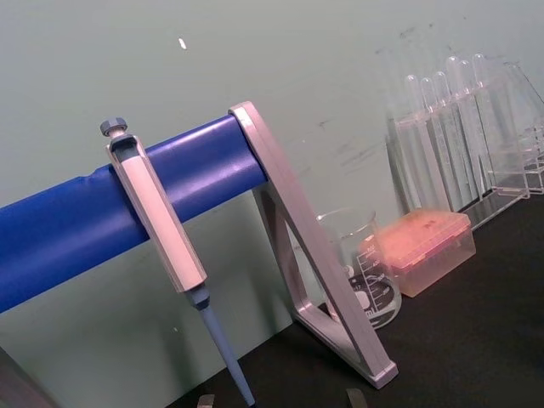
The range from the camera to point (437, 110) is 53.1 centimeters.
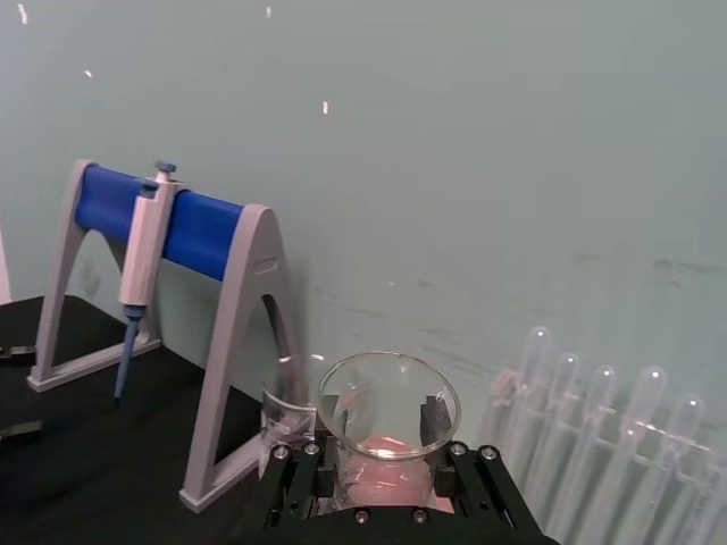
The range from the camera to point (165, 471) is 44.3 centimeters.
